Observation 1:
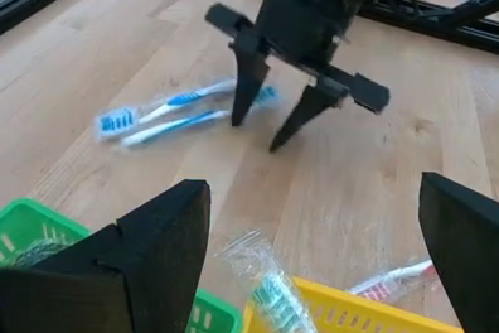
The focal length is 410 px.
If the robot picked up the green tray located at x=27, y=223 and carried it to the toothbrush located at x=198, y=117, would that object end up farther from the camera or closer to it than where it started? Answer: farther
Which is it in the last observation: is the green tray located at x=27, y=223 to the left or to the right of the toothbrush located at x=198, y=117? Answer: left
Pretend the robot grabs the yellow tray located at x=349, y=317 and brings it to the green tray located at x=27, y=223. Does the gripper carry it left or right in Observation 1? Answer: left
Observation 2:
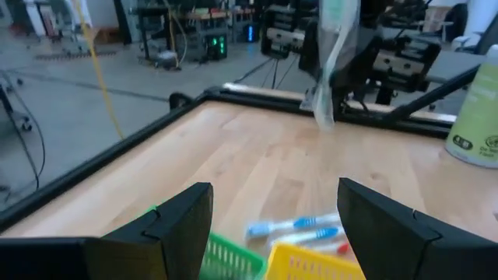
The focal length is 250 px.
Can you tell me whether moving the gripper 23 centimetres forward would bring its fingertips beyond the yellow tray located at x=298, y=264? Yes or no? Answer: yes
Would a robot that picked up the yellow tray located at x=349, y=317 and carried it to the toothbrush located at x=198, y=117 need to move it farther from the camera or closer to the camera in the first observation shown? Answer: farther
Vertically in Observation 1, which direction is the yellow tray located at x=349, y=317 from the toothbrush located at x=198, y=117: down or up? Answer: down
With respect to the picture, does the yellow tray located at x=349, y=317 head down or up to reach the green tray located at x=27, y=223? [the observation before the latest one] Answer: up
